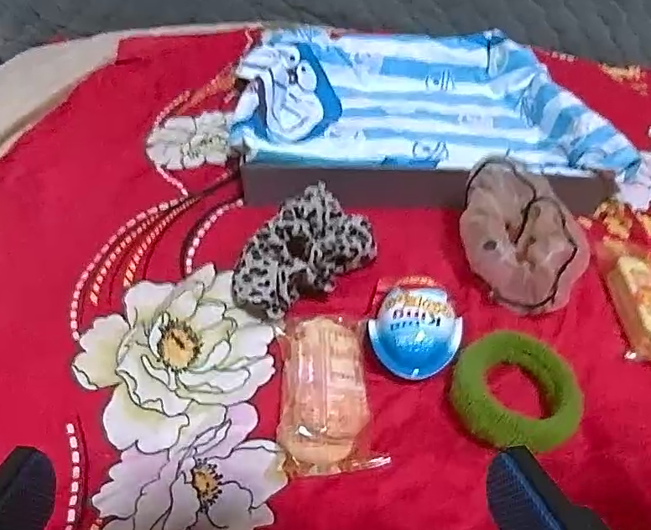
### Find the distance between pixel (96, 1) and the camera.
77.0cm

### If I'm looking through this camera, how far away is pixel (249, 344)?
29.0cm

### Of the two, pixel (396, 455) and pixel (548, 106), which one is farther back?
pixel (548, 106)

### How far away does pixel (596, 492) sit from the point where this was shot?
21.5cm

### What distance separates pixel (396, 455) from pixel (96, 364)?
17.2cm

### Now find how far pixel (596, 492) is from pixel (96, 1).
96.5cm

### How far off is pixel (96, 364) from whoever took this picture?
27.1cm

